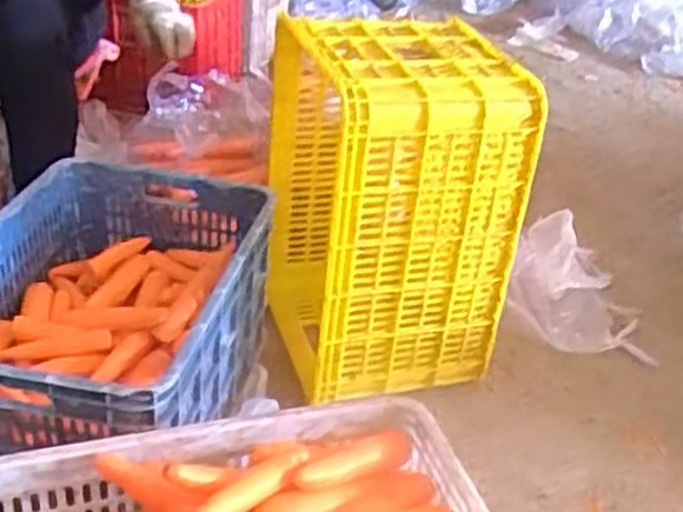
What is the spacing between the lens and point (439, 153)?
1.18 metres

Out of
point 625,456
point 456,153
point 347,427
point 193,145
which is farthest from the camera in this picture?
point 193,145

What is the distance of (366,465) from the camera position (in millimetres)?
908

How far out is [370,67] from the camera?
1.19 meters

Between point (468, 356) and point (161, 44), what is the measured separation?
80.7 centimetres

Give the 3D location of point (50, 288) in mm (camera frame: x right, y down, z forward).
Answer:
(-429, 49, 1306)

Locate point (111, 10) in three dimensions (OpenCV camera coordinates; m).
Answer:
(-0.436, -0.467, 1.682)

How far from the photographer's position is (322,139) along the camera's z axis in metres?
1.49

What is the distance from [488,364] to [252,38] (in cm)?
137.6

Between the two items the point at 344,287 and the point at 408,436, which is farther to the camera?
the point at 344,287

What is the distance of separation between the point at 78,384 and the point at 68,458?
128 millimetres

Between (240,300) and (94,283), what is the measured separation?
0.25 meters

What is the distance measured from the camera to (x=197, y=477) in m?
0.83

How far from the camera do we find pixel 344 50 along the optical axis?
130.8 cm

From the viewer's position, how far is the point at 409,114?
1.14 m

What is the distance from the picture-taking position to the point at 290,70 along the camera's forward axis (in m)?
1.39

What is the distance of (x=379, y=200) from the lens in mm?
1194

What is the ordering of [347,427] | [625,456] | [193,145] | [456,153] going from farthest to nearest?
1. [193,145]
2. [625,456]
3. [456,153]
4. [347,427]

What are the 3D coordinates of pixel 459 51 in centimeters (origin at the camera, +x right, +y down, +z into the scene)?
(18.2, -31.5, 134.0)

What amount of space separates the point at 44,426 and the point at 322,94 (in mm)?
687

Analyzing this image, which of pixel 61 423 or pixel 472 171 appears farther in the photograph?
pixel 472 171

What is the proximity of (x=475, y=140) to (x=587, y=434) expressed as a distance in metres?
0.52
